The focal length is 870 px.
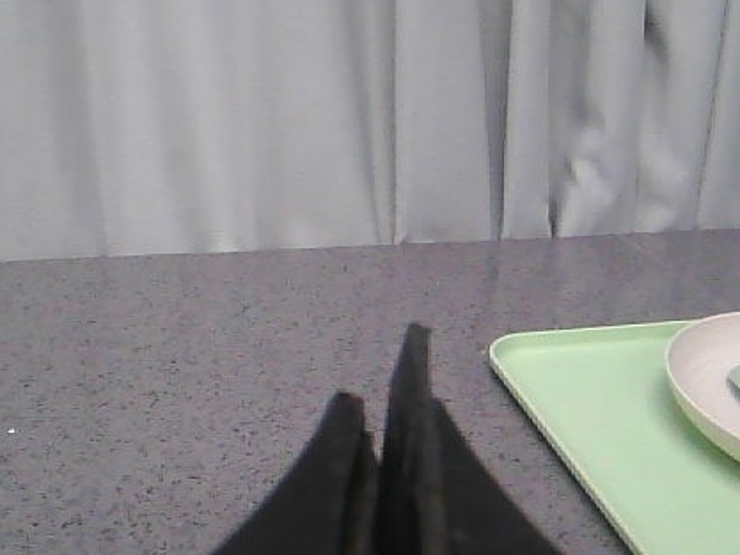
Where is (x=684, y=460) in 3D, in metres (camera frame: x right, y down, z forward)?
(0.178, 0.103, 0.491)

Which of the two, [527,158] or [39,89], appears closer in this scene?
[39,89]

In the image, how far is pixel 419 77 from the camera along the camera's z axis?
75.7cm

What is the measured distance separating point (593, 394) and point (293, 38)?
0.389m

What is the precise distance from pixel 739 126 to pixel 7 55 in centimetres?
67.8

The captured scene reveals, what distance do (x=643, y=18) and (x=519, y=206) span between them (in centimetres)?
20.7

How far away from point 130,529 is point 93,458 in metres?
0.069

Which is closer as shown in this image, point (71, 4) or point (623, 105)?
point (71, 4)

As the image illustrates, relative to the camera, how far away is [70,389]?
0.555 metres

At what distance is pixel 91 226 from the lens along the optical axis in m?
0.760

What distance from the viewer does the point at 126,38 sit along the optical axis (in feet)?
2.328

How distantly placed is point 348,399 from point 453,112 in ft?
2.245

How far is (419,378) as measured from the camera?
117mm

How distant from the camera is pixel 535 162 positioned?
0.824 meters

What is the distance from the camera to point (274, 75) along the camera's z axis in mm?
743

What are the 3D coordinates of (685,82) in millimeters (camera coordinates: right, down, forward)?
(304, -188, 830)

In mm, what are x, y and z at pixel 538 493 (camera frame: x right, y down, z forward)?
(90, 115, 463)

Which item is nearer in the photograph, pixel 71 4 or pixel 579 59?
pixel 71 4

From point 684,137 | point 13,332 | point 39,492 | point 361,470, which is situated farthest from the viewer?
point 684,137

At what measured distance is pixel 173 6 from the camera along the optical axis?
2.321 feet

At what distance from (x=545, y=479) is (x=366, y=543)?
0.399 metres

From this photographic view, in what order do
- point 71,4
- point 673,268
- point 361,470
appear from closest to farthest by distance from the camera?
point 361,470 < point 71,4 < point 673,268

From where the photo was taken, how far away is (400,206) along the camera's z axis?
0.810m
